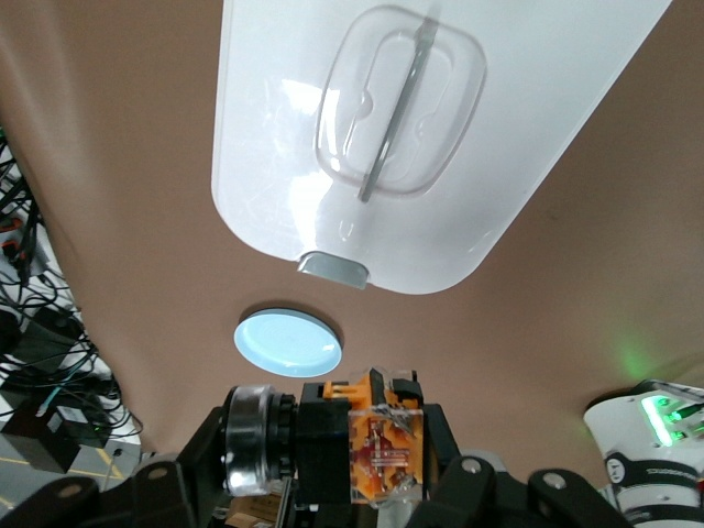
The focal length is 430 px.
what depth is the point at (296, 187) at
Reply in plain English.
The image puts the point at (296, 187) at a depth of 330 millimeters.
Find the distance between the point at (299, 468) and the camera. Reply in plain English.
The camera is separated from the point at (299, 468) by 137 millimeters.
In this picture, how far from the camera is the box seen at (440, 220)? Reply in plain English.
The box seen at (440, 220) is at a depth of 336 millimeters.
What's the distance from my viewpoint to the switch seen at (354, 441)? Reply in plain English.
The switch seen at (354, 441) is at a depth of 138 millimeters.
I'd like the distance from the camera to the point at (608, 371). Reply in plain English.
By my estimate, the point at (608, 371) is 695 millimeters from the camera.
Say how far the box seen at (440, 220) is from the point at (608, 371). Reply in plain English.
The distance of the box seen at (440, 220) from the point at (608, 371) is about 544 millimeters.
